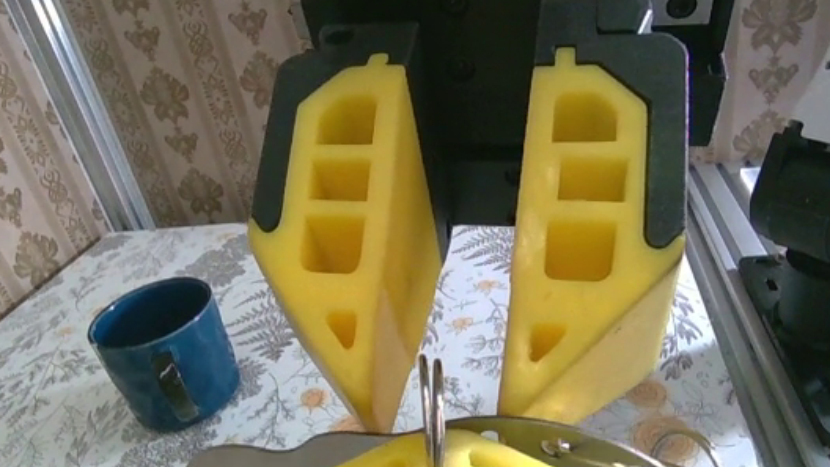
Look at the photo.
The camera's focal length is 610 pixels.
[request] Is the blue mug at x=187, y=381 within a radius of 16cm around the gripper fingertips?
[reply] nope
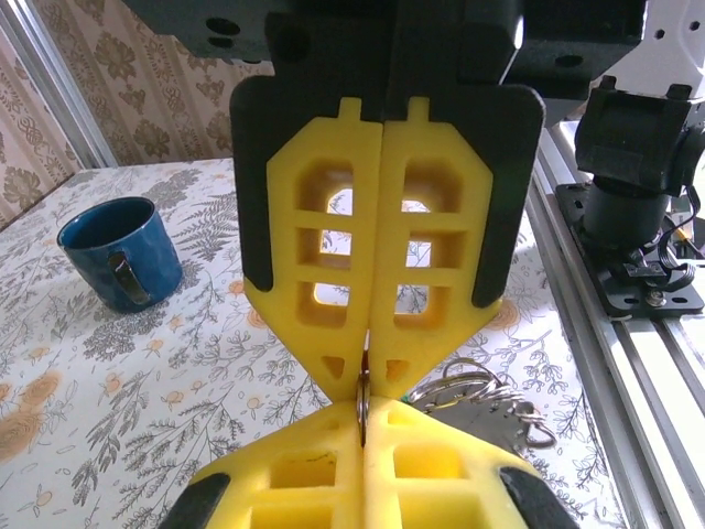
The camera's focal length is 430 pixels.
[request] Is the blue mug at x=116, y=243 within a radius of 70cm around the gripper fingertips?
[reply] yep
